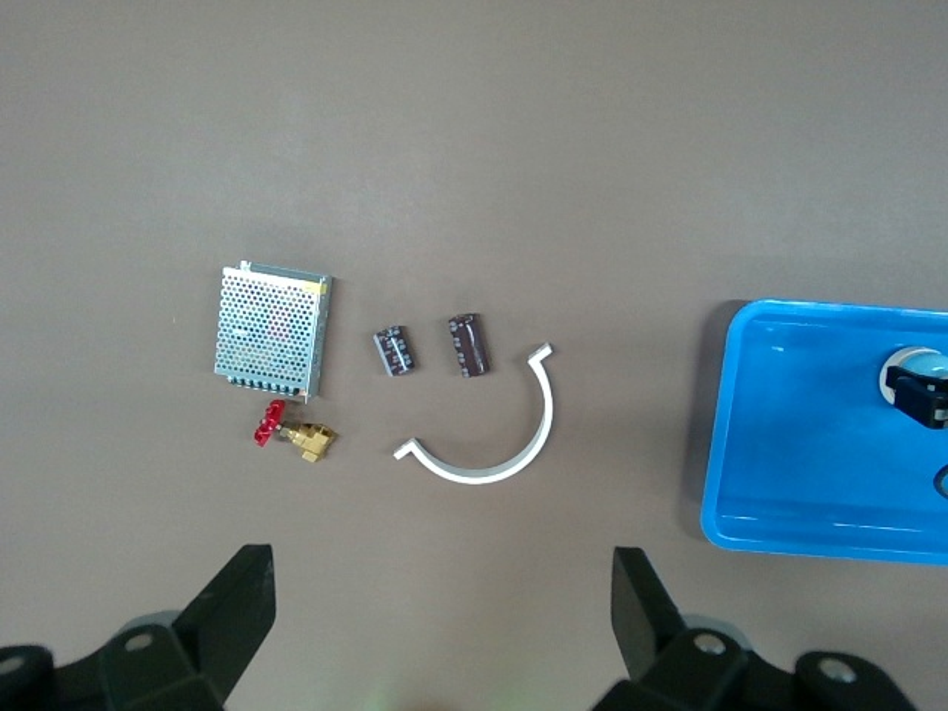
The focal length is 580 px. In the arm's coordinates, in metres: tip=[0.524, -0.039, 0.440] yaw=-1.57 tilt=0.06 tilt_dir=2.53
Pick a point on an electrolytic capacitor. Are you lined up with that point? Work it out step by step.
Electrolytic capacitor: at (390, 339)
Where the gripper would land: (483, 365)
Error right in the image ≈ -0.094 m
Error up in the image ≈ 0.029 m
Image right, in the arm's axes = (cos(yaw), sin(yaw)) = (cos(-1.57), sin(-1.57)) = (0.001, -1.000)
Image up, in the arm's axes = (-sin(yaw), cos(yaw)) = (1.000, 0.001)
Move = error right · image right + error up · image up = -0.094 · (0.001, -1.000) + 0.029 · (1.000, 0.001) = (0.029, 0.094) m
New position = tip + move = (0.524, -0.039) + (0.029, 0.094) = (0.553, 0.055) m
Length of the move = √(0.029² + 0.094²) = 0.098 m
Lined up (within 0.02 m)? 0.098 ≥ 0.02, so no
